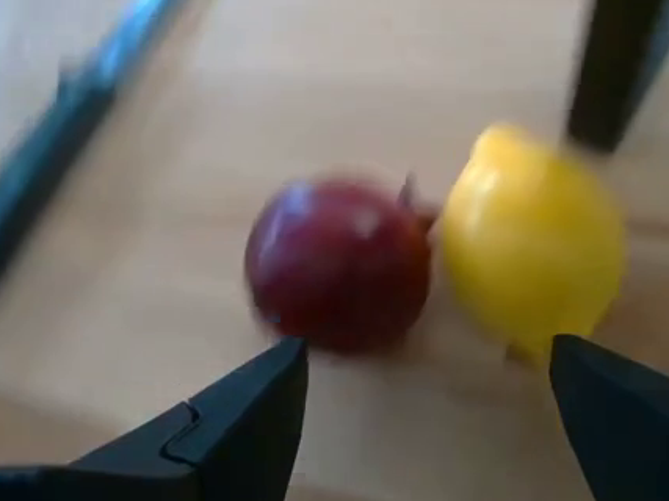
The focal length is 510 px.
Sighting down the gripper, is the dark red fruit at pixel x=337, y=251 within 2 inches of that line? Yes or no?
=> yes
